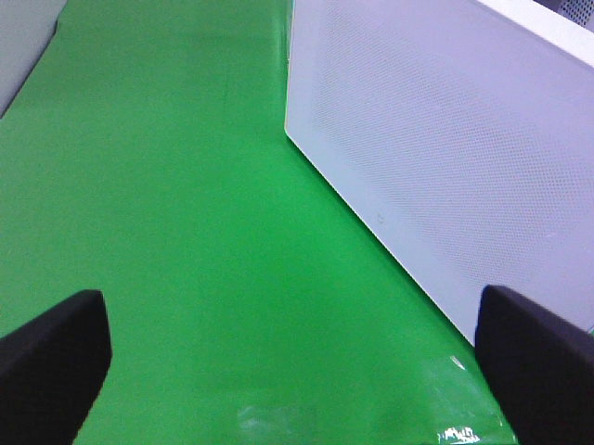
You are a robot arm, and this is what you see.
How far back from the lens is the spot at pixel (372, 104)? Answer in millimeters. 382 mm
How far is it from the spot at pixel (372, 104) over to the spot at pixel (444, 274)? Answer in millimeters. 153 mm
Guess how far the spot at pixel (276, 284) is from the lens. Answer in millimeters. 414 mm
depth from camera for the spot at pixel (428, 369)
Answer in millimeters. 367 mm
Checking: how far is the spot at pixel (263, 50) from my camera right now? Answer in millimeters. 686 mm
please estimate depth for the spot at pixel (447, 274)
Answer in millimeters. 374 mm
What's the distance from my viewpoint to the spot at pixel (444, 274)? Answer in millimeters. 379 mm
